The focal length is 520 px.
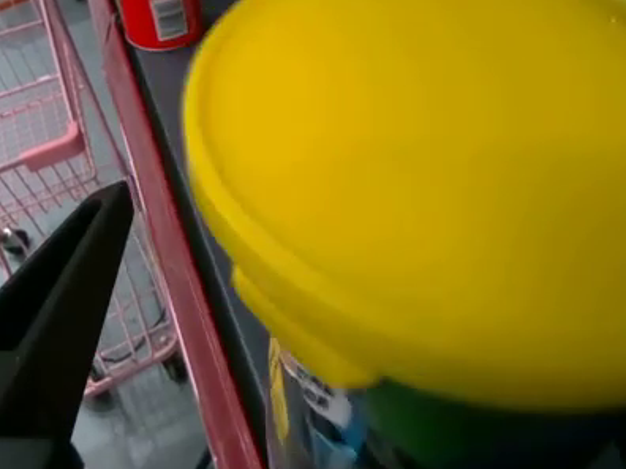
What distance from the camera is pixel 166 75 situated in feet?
1.259

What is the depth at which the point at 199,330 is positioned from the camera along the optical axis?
27.8 centimetres

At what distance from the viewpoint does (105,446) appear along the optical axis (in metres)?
1.068

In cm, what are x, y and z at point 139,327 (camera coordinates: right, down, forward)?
(-39.9, 21.5, 117.9)

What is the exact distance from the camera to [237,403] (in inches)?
9.85

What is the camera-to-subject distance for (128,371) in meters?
1.091

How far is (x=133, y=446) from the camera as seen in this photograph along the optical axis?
1.067 metres

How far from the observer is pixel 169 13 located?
0.383 metres

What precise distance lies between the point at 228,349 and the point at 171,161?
0.137m

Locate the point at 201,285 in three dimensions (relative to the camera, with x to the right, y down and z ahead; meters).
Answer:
(-0.063, 0.029, 0.289)

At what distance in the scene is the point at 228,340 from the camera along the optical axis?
10.63 inches

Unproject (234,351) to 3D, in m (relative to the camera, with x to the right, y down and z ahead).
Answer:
(-0.040, 0.060, 0.265)

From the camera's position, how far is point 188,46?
0.408m
